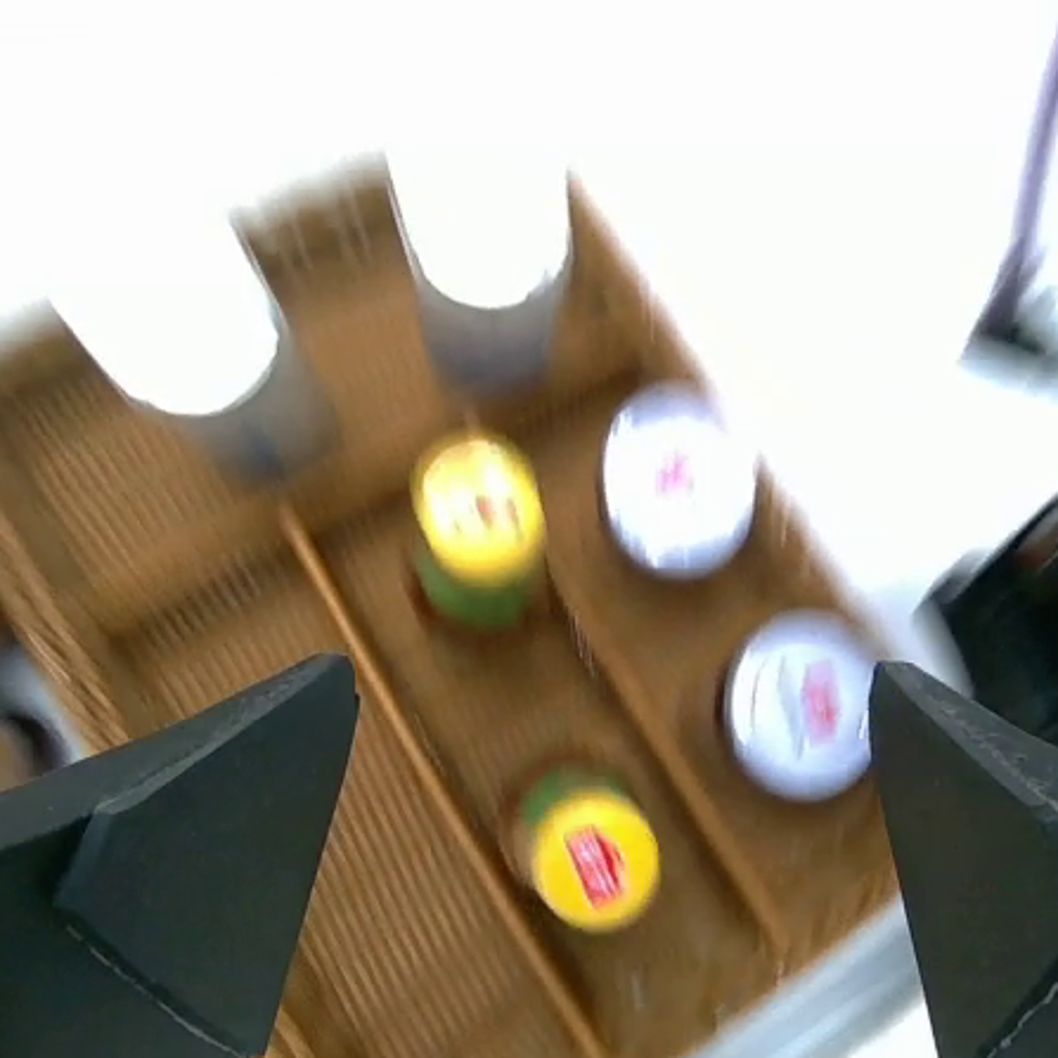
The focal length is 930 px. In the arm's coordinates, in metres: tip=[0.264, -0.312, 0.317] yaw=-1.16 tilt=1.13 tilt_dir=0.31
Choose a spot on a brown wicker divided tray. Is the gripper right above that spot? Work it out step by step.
Brown wicker divided tray: at (162, 585)
Going straight down, the gripper lands at: (499, 761)
Error right in the picture: about -0.157 m
Error up in the picture: about 0.076 m
Picture right, in the arm's axes = (cos(yaw), sin(yaw)) = (cos(-1.16), sin(-1.16)) = (0.399, -0.917)
Picture up, in the arm's axes = (-sin(yaw), cos(yaw)) = (0.917, 0.399)
Move = error right * picture right + error up * picture up = -0.157 * (0.399, -0.917) + 0.076 * (0.917, 0.399) = (0.007, 0.174) m
Goal = tip + move = (0.264, -0.312) + (0.007, 0.174) = (0.271, -0.138) m
Distance to move = sqrt(0.007^2 + 0.174^2) = 0.174 m
Lined up (within 0.02 m)? 0.174 >= 0.02, so no
